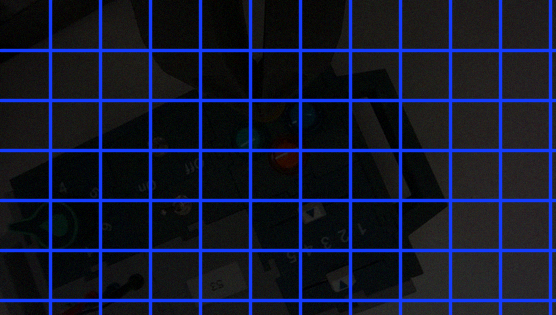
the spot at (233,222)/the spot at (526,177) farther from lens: the spot at (526,177)
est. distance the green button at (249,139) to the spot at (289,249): 94 mm
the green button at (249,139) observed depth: 225 mm
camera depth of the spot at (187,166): 241 mm
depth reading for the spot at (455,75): 298 mm
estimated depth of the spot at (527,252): 286 mm
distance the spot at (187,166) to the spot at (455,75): 285 mm
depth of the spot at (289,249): 229 mm
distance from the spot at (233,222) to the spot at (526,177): 297 mm
